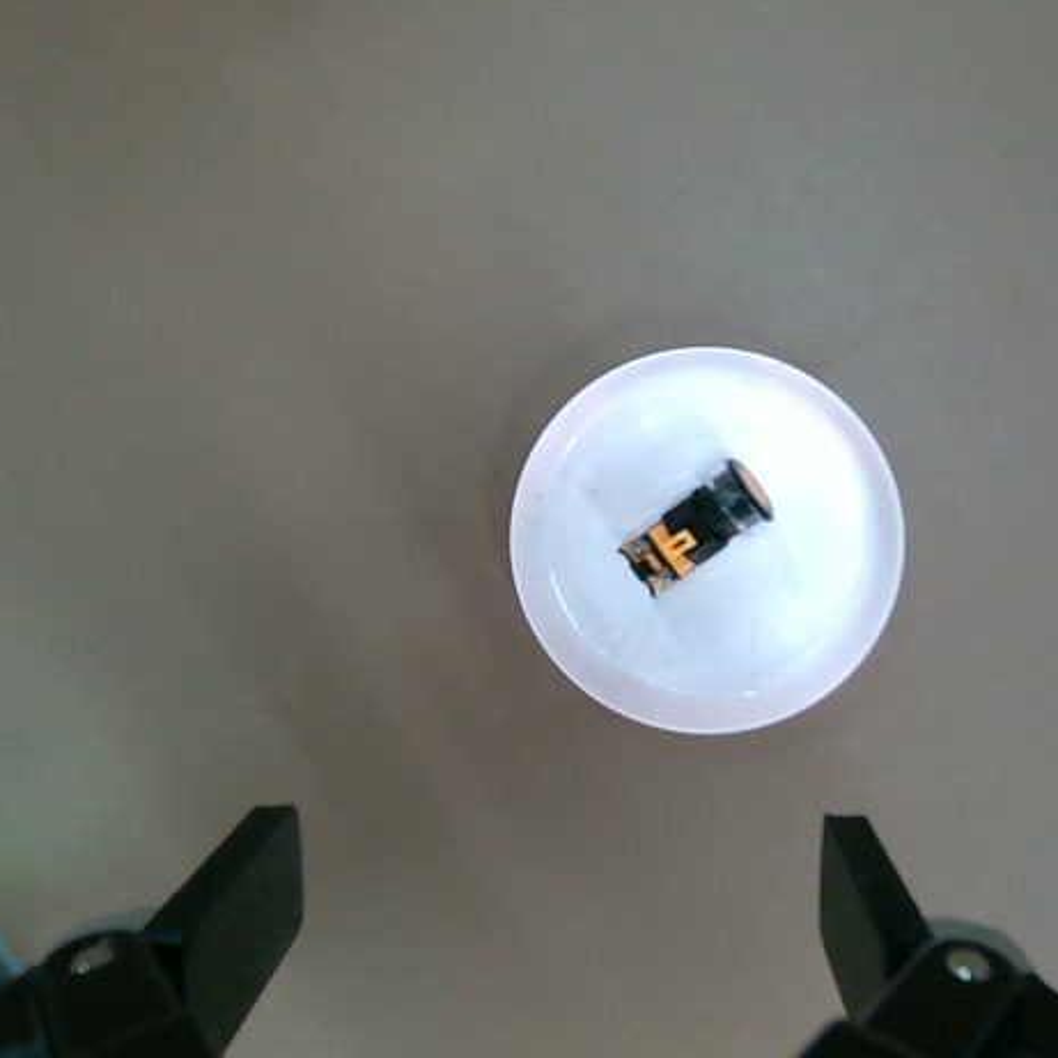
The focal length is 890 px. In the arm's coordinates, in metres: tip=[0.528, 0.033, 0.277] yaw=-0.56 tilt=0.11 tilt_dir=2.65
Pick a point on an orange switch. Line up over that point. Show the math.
Orange switch: pixel (696, 533)
Where the gripper would land: (655, 575)
Gap right in the image: about 0.020 m
Gap up in the image: about 0.019 m
Image right, in the arm's axes = (cos(yaw), sin(yaw)) = (cos(-0.56), sin(-0.56)) = (0.847, -0.531)
Image up, in the arm's axes = (-sin(yaw), cos(yaw)) = (0.531, 0.847)
Move = gap right * image right + gap up * image up = 0.020 * (0.847, -0.531) + 0.019 * (0.531, 0.847) = (0.027, 0.005) m
New position = tip + move = (0.528, 0.033) + (0.027, 0.005) = (0.555, 0.038) m
Length of the move = sqrt(0.027^2 + 0.005^2) = 0.027 m
Lined up before the move (within 0.02 m)? 0.027 >= 0.02, so no
